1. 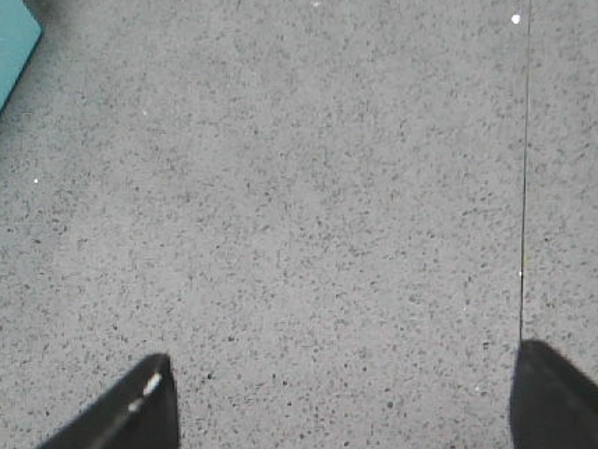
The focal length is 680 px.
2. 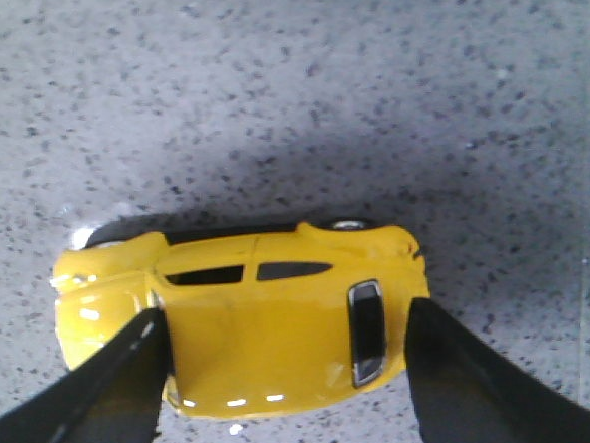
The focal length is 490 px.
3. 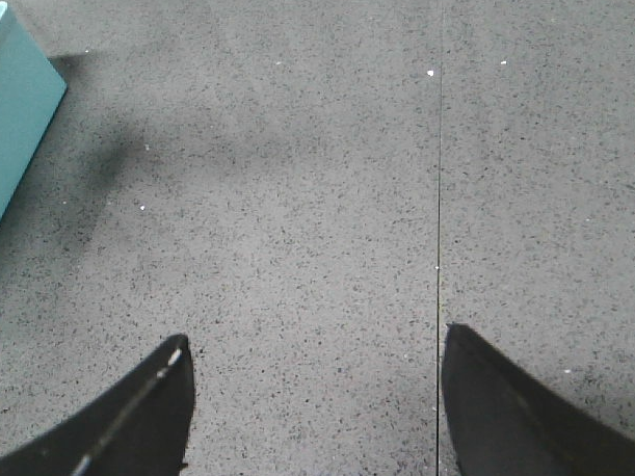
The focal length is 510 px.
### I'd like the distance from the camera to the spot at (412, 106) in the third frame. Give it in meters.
0.428 metres

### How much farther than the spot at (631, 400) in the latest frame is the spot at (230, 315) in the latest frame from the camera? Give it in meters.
0.093 metres

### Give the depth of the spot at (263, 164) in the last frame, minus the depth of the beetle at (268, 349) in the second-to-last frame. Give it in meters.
0.331 metres

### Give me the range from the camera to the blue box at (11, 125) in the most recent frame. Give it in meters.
0.493 metres

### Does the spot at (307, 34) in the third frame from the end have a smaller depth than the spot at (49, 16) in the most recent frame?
yes

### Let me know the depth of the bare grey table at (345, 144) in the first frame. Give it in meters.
0.437 metres

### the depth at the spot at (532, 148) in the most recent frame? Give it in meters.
0.378 metres

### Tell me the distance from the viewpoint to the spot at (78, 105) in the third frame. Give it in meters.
0.551 metres

